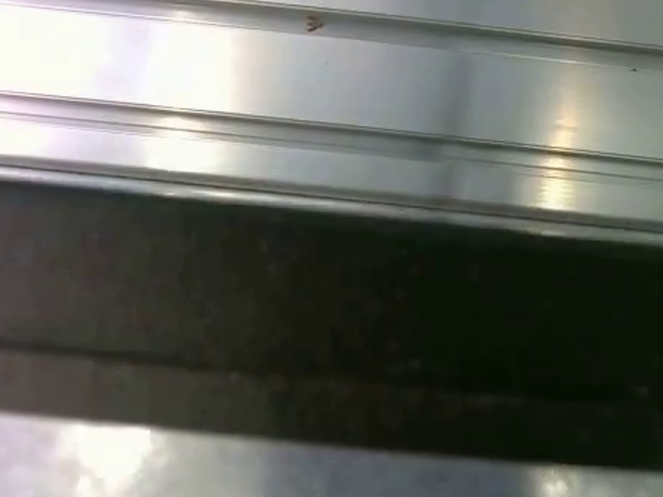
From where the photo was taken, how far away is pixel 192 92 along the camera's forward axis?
0.206m

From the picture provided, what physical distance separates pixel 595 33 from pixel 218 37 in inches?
5.17

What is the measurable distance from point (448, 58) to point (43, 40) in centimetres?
14.2

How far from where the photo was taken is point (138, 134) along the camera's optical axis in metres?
0.209

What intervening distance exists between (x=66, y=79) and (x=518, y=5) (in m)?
0.161

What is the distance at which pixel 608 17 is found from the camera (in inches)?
7.93

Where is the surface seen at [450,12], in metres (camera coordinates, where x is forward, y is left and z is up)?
(0.202, -0.041, 0.082)

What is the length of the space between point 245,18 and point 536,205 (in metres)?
0.122

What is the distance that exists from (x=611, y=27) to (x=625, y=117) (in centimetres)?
3.2

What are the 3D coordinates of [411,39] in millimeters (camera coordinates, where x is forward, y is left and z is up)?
(203, -28, 73)

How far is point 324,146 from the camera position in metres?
0.209

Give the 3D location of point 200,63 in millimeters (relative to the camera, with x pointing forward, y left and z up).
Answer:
(205, 46, 65)

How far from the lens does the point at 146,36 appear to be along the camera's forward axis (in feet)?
0.668

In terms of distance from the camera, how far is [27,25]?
204 millimetres

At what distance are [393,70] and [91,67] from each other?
0.349ft

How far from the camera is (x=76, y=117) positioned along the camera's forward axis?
0.208 metres

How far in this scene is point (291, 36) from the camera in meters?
0.203

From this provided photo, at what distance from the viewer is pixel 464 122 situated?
8.14 inches
